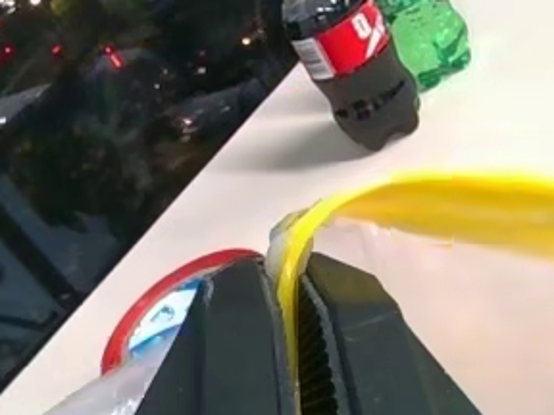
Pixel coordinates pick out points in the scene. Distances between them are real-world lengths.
### Pixel (327,367) and pixel (124,358): distance?
Approx. 36.8 cm

### How far is pixel (251,160) located from pixel (149,396)?
Approx. 60.3 cm

### Tell which is farther away: pixel (276,331) or pixel (124,358).
Pixel (124,358)

### please estimate depth for pixel (239,181)
Approx. 64.5 cm

